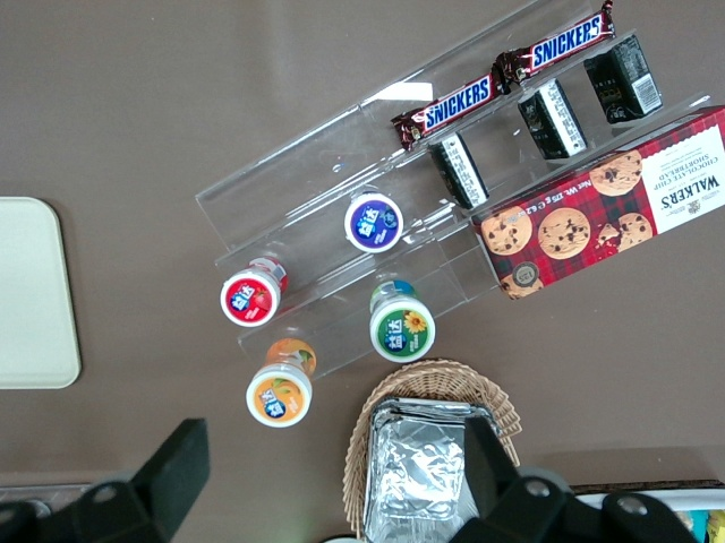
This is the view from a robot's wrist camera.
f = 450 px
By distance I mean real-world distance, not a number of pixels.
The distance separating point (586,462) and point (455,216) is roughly 436 millimeters.
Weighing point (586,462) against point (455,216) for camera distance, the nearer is point (455,216).
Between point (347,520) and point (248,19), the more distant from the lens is point (347,520).
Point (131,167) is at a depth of 553 millimeters.
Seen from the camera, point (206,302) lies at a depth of 591 millimeters.
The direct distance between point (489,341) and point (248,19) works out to 500 millimeters.
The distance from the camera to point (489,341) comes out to 610 millimeters.
